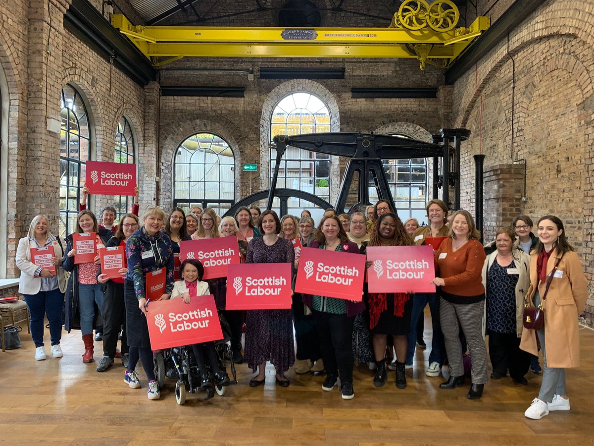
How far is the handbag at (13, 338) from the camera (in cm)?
466.8
